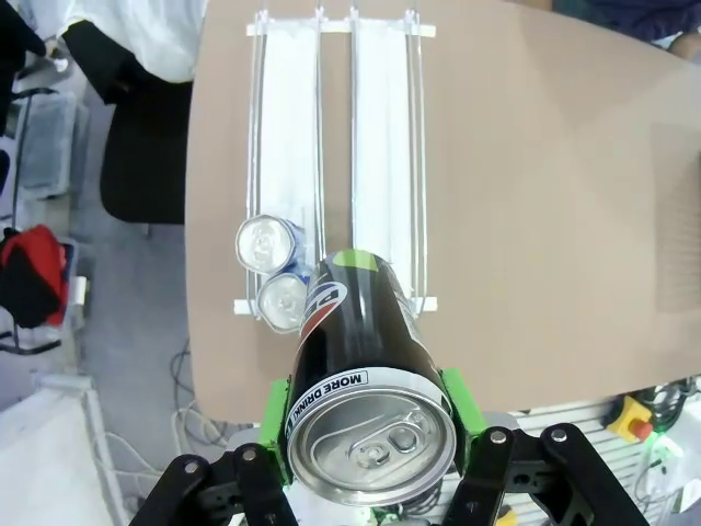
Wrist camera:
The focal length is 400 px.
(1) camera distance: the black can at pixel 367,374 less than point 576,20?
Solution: yep
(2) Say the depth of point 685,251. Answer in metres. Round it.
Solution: 0.50 metres
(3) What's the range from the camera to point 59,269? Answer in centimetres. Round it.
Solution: 116 centimetres
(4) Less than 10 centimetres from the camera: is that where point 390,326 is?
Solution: nope
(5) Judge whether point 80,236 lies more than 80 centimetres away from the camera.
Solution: yep
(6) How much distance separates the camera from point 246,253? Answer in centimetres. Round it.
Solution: 33 centimetres
